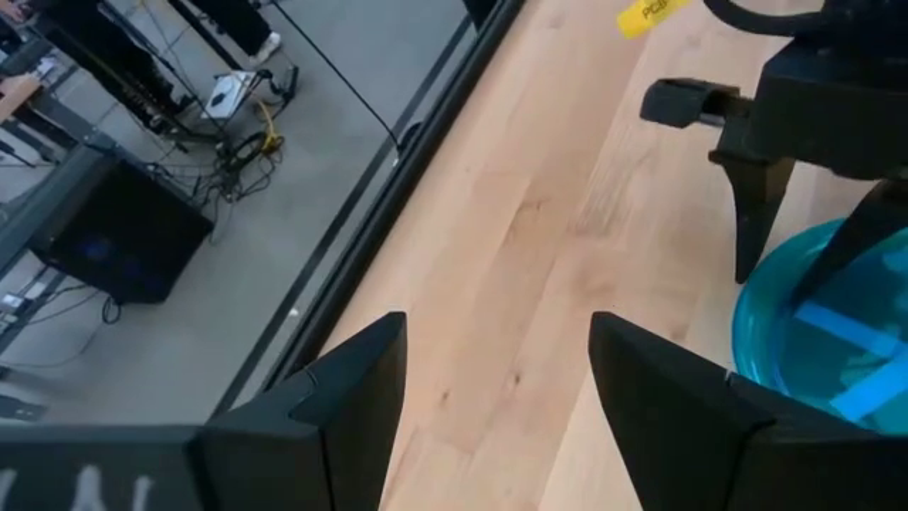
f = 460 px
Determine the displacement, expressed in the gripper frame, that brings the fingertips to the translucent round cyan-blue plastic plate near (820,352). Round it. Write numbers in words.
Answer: Right eighteen centimetres / down seven centimetres / forward eleven centimetres
